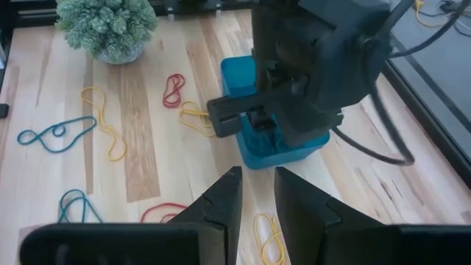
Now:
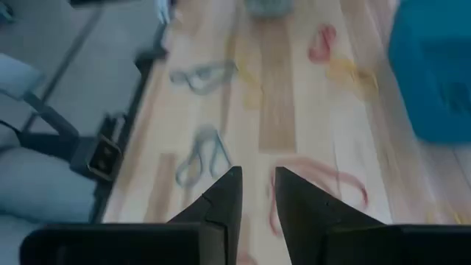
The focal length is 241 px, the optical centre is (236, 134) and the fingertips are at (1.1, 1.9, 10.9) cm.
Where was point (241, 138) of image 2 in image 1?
[108, 194]
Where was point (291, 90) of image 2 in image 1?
[151, 137]
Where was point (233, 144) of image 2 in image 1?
[101, 201]
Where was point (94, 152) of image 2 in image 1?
out of view
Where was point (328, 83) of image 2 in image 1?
[181, 127]
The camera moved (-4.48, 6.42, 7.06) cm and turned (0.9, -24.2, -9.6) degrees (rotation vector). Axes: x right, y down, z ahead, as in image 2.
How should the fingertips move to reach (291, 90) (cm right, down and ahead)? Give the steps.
In image 1: (151, 137)
Lens distortion: small
Without the rotation = (151, 137) rotated by (-0.9, 24.2, 9.6) degrees = (256, 135)
Disparity in y = 135 - 90 = 45 px
Pixels from centre = 135 - 134 = 1 px
Depth = (focal length × move down - pixels from centre × move ahead) / disparity = (241 × 6.42 - 1 × 7.06) / 45 = (1547.22 - 7.06) / 45 = 1540.16 / 45 = 34.2 cm
Right of the camera = (x - centre x) × depth / focal length = (291 - 236) × 34.2 / 241 = 7.8 cm
Down from the camera = (y - centre y) × depth / focal length = (90 - 134) × 34.2 / 241 = -6.2 cm
Offset = (right, down, depth) - fingertips = (7.8, -6.2, 34.2) - (1.1, 1.9, 10.9) = (6.7, -8.1, 23.3) cm
Between the fingers? no
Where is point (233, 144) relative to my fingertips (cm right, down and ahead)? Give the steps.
In image 1: (101, 201)
Lens distortion: small
Without the rotation = (101, 201) rotated by (-0.9, 24.2, 9.6) degrees = (206, 183)
Disparity in y = 183 - 144 = 39 px
Pixels from centre = 183 - 134 = 49 px
Depth = (focal length × move down - pixels from centre × move ahead) / disparity = (241 × 6.42 - 49 × 7.06) / 39 = (1547.22 - 345.94) / 39 = 1201.28 / 39 = 30.8 cm
Right of the camera = (x - centre x) × depth / focal length = (233 - 236) × 30.8 / 241 = -0.4 cm
Down from the camera = (y - centre y) × depth / focal length = (144 - 134) × 30.8 / 241 = 1.3 cm
Offset = (right, down, depth) - fingertips = (-0.4, 1.3, 30.8) - (1.1, 1.9, 10.9) = (-1.5, -0.6, 19.9) cm
Between the fingers? no
